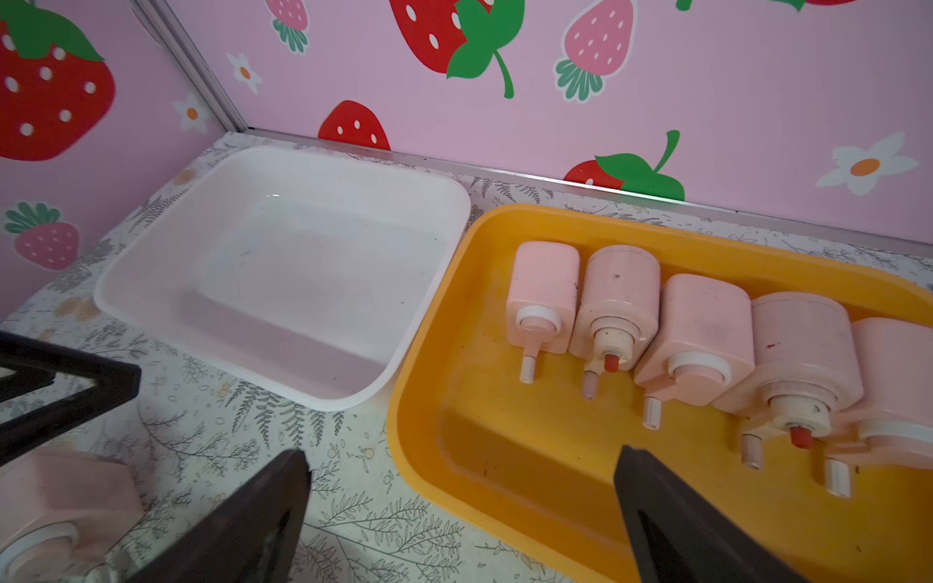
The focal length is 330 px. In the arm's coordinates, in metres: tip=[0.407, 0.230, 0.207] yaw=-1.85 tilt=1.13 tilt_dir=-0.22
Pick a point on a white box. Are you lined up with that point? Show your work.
White box: at (101, 298)
Going straight down, the gripper lands at: (489, 516)
Gap right in the image ≈ -0.375 m
Gap up in the image ≈ 0.168 m
Image right, in the arm's axes = (cos(yaw), sin(yaw)) = (cos(-1.85), sin(-1.85)) = (-0.276, -0.961)
Image up, in the arm's axes = (-sin(yaw), cos(yaw)) = (0.961, -0.276)
Move = gap right × image right + gap up × image up = -0.375 × (-0.276, -0.961) + 0.168 × (0.961, -0.276) = (0.265, 0.314) m
Target = tip + move = (0.407, 0.230) + (0.265, 0.314) = (0.672, 0.544) m
Length of the move = √(0.265² + 0.314²) = 0.411 m
Lined up (within 0.02 m)? 0.411 ≥ 0.02, so no
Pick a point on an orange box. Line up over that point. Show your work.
Orange box: at (419, 383)
Going straight down, the gripper lands at: (489, 516)
Gap right in the image ≈ -0.052 m
Gap up in the image ≈ 0.083 m
Image right, in the arm's axes = (cos(yaw), sin(yaw)) = (cos(-1.85), sin(-1.85)) = (-0.276, -0.961)
Image up, in the arm's axes = (-sin(yaw), cos(yaw)) = (0.961, -0.276)
Move = gap right × image right + gap up × image up = -0.052 × (-0.276, -0.961) + 0.083 × (0.961, -0.276) = (0.094, 0.027) m
Target = tip + move = (0.407, 0.230) + (0.094, 0.027) = (0.501, 0.257) m
Length of the move = √(0.094² + 0.027²) = 0.098 m
Lined up already (within 0.02 m)? 0.098 ≥ 0.02, so no
